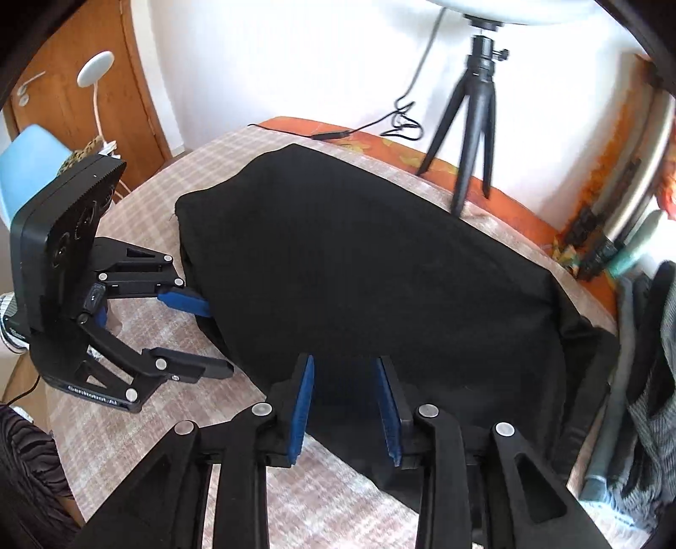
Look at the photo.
**Question:** Report the point-to-point distance between pixel (532, 267) and pixel (281, 452).
Options: 61 cm | 39 cm | 24 cm
**Answer:** 24 cm

**Question:** Say which is nearer to the lens: pixel (367, 305) or pixel (472, 354).
Options: pixel (472, 354) | pixel (367, 305)
**Answer:** pixel (472, 354)

**Question:** Not the pixel distance, the real one: how far is pixel (472, 354) from pixel (355, 251)?
Options: 8 cm | 5 cm | 13 cm
**Answer:** 13 cm

**Question:** Has pixel (281, 452) got more than 3 cm of space between it and the camera?
Options: Yes | No
**Answer:** Yes

